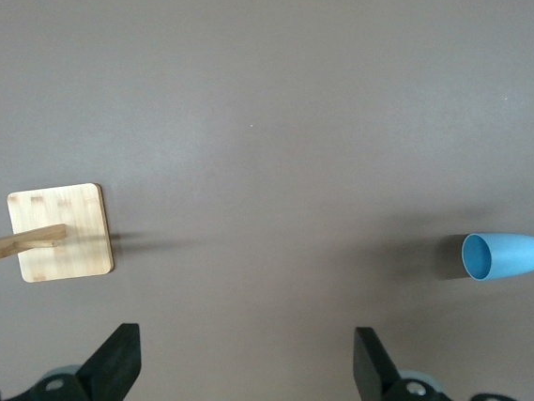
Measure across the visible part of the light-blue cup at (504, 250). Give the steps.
True size ~ 6.8 cm
Endpoints: (504, 234), (504, 276)
Size in pixels = 276 - 234 = 42 px
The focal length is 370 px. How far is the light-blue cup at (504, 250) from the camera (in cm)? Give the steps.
Depth = focal length * true size / size in pixels = 370 * 6.8 / 42 = 59.9 cm
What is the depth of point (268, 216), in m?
0.63
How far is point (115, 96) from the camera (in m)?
0.61
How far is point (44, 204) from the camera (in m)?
0.62
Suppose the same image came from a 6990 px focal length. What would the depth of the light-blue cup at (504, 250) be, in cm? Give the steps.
Depth = focal length * true size / size in pixels = 6990 * 6.8 / 42 = 1131.7 cm
